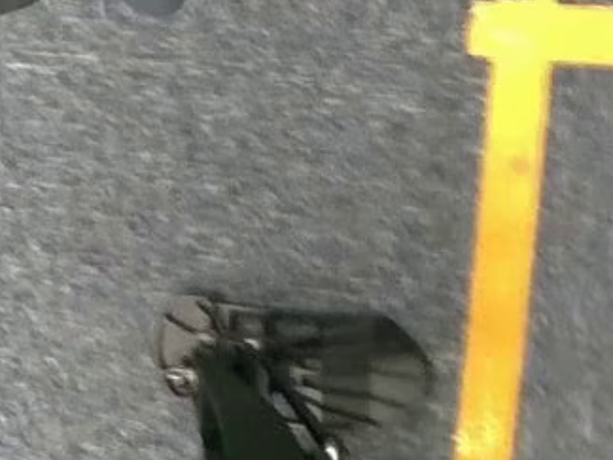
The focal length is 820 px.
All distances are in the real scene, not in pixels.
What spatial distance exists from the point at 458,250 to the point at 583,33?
112mm

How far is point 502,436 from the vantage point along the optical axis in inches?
15.26

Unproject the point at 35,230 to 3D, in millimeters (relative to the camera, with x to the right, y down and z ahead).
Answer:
(-152, -1, 457)

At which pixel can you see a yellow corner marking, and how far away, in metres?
[519,184], 0.368 metres

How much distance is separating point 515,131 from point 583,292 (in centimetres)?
7.7

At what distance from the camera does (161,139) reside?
42.4 cm

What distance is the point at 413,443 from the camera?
400 millimetres

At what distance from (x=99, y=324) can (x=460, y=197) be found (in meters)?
0.21

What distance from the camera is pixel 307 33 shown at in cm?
38.9

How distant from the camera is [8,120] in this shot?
44.9 cm

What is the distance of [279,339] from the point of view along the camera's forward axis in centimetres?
40.9

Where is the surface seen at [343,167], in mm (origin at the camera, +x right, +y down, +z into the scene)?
(18, -31, 395)

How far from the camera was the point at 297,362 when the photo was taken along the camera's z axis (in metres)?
0.41

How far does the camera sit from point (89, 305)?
0.45 meters

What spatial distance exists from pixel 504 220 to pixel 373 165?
65 millimetres
